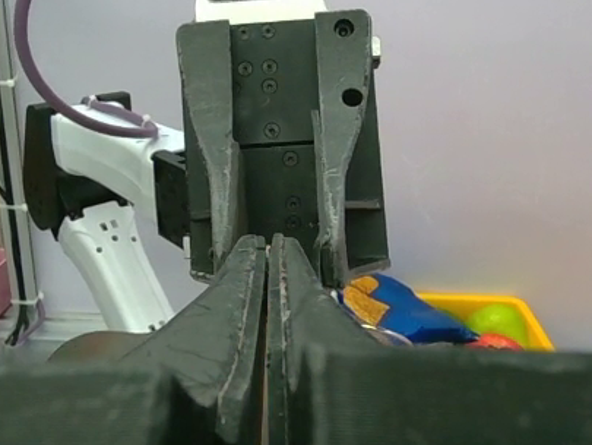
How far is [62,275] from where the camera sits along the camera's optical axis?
2.728ft

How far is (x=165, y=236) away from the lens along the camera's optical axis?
15.81 inches

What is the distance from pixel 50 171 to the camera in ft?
1.75

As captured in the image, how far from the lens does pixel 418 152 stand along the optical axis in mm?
779

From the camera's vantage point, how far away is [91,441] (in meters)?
0.03

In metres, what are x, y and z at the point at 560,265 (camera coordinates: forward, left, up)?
(0.855, -0.351, -0.056)

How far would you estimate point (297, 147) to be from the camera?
240mm

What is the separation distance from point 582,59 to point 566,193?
0.563 ft

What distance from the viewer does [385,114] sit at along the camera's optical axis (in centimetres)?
75.7

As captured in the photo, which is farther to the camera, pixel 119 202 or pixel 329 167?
pixel 119 202

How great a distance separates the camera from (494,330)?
809 millimetres

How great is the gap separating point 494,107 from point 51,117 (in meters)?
0.51

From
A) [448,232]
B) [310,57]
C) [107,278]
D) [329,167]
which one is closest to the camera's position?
[329,167]

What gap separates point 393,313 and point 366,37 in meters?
0.54

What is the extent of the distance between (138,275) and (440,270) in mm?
448

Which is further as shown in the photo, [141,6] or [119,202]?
[141,6]

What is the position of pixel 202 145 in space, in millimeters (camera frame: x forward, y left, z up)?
(213, 32, 27)

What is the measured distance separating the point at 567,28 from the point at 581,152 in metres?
0.16

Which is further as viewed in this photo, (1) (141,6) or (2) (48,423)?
(1) (141,6)

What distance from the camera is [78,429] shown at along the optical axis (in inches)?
1.27

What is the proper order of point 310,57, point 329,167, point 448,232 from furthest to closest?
1. point 448,232
2. point 310,57
3. point 329,167

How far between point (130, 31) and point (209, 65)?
0.52 metres

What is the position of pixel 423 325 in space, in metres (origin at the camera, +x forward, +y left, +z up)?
(0.728, -0.143, -0.115)
